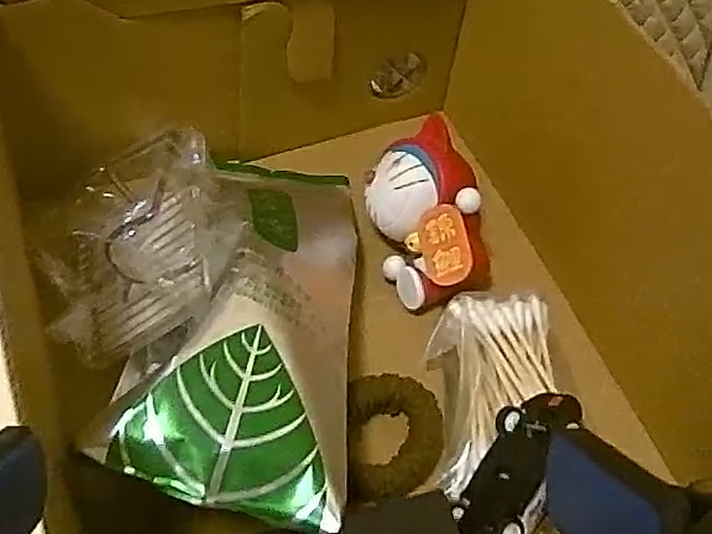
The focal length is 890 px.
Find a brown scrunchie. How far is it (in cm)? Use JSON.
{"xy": [406, 399], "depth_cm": 32.3}
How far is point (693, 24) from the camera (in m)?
0.763
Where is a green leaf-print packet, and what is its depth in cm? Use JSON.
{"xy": [240, 421], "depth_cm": 26.0}
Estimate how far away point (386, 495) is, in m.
0.299
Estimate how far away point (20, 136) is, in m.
0.355
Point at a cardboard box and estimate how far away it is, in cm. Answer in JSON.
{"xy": [692, 290], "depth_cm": 28.7}
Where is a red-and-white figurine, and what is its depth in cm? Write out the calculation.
Pixel: (419, 194)
Edges: (406, 138), (448, 296)
Apparent size = √((448 - 406)² + (296 - 138)²) = 163 px
Actual size ≈ 6.7 cm
Distance from the camera = focal length · actual size / apparent size = 890 · 6.7 / 163 = 36.6 cm
